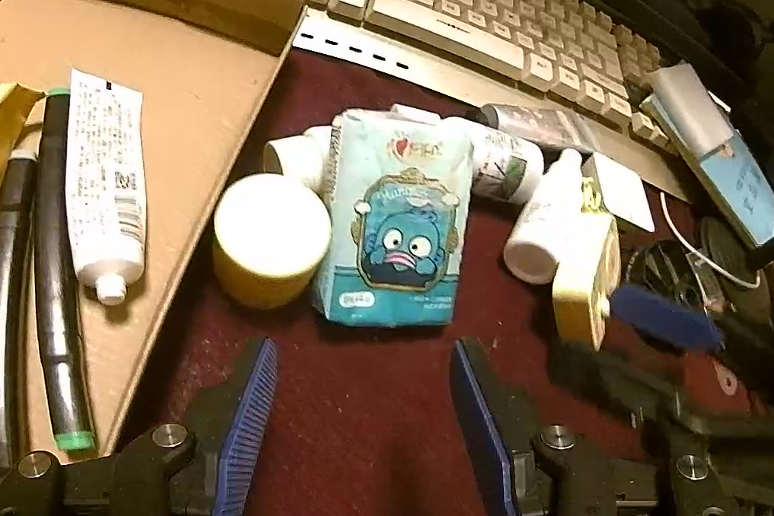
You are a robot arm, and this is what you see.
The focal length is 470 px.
The white tube at (108, 182) reaches the yellow jar at (272, 243) after moving, by the camera's directions, 6 cm to the right, 2 cm down and 0 cm back.
Centring the cardboard tray at (184, 83) horizontally in the photo means moving it to the right.
The horizontal direction the white tube must move in the image to reach the cream case at (584, 288) is right.
The blue tissue pack, compared to the cream case at (584, 288), appears on the left side in the image.
In image terms, the vertical direction the blue tissue pack must move to reach the cardboard tray at (184, 83) is up.
The white dropper bottle, compared to the yellow jar, appears on the right side in the image.
In image terms, the vertical direction the white tube must move to reach the cream case at (584, 288) is down.
